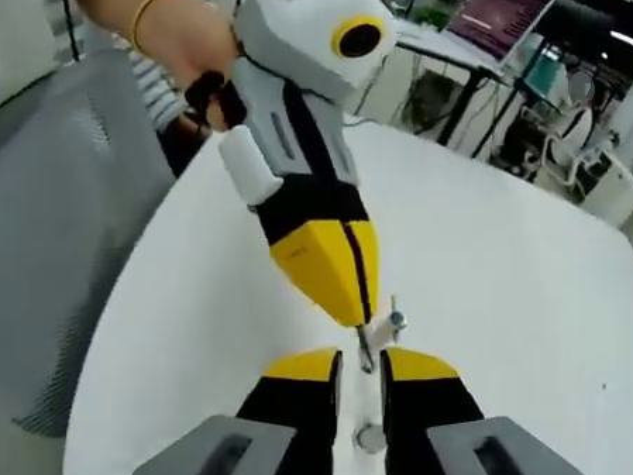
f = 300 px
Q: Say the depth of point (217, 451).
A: 0.050 metres
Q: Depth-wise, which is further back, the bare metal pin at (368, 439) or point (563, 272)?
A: point (563, 272)
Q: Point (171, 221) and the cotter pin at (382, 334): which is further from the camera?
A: point (171, 221)
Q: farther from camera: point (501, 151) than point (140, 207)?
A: yes
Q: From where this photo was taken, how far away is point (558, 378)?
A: 0.235 metres
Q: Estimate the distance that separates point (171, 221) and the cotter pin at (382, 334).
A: 0.220 metres
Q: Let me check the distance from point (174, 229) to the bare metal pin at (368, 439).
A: 0.248 metres
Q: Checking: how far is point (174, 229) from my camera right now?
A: 0.267 metres
